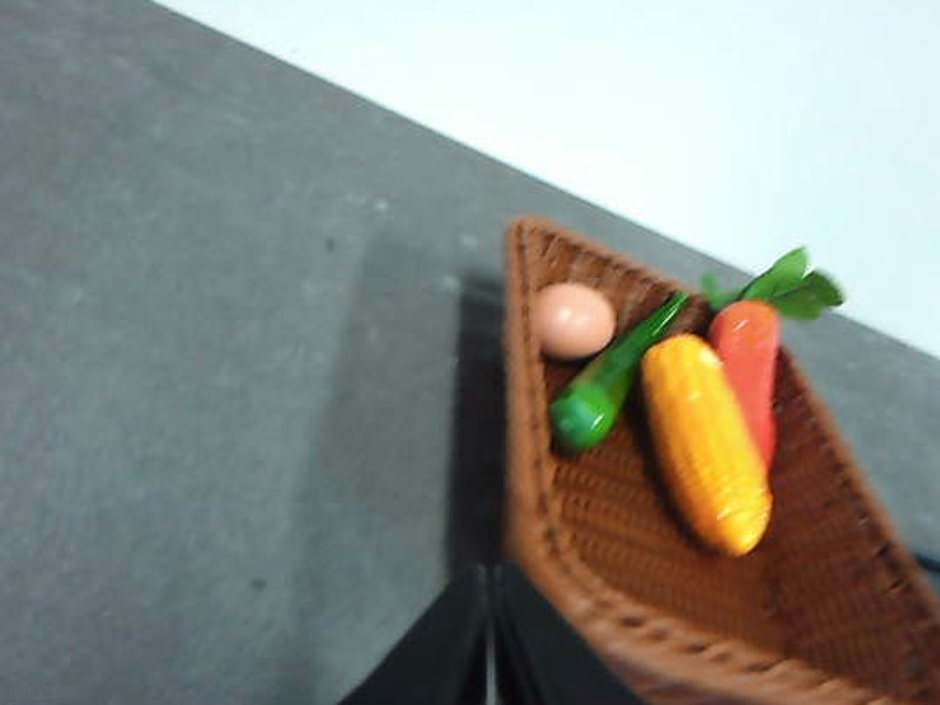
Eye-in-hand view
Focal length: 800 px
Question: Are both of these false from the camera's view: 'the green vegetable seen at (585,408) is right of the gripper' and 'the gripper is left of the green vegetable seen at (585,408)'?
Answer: No.

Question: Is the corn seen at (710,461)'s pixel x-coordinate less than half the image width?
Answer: No.

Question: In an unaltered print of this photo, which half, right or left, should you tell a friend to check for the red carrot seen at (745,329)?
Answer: Right.

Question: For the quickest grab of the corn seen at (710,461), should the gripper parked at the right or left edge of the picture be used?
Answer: Right.

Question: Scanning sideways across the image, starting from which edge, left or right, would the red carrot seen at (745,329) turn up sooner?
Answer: Right.

